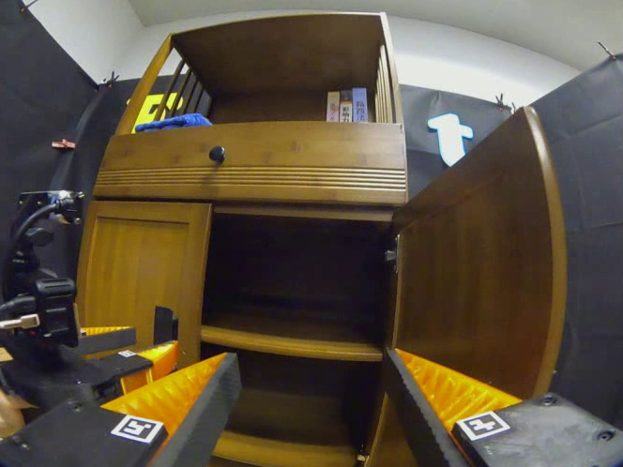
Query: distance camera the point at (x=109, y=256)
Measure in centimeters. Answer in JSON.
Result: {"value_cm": 43.2}
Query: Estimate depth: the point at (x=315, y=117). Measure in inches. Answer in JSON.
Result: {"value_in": 34.4}
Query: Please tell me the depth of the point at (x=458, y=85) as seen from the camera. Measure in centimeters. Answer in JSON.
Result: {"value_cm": 126.5}
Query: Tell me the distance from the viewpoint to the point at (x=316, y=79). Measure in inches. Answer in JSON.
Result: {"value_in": 32.5}
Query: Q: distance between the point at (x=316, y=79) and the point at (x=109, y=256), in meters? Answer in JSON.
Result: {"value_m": 0.799}
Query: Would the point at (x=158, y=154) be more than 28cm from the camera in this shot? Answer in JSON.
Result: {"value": true}
